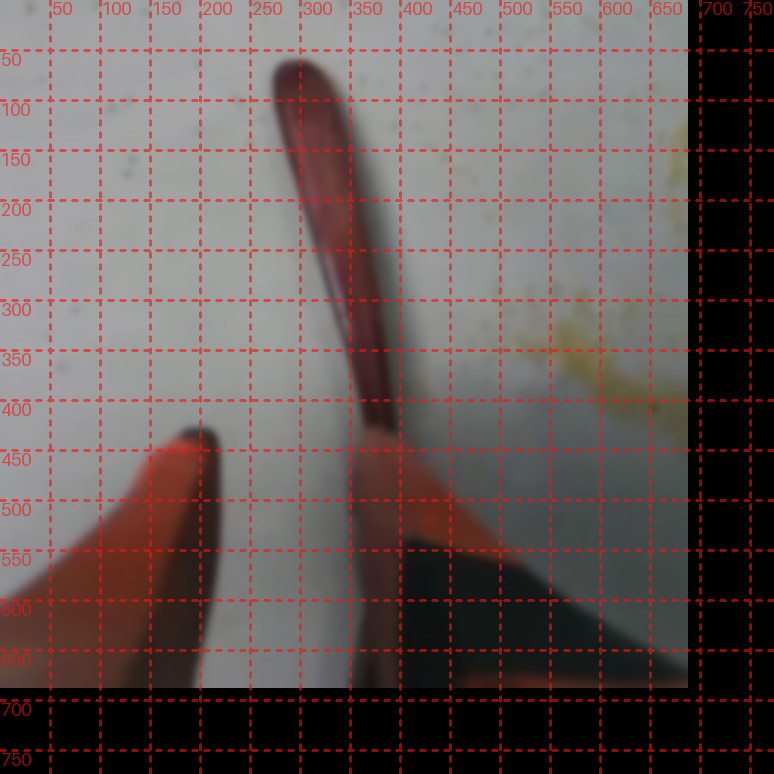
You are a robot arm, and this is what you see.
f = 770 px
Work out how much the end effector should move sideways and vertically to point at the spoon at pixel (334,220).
10 millimetres right, then 24 millimetres up
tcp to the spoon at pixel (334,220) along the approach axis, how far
65 millimetres
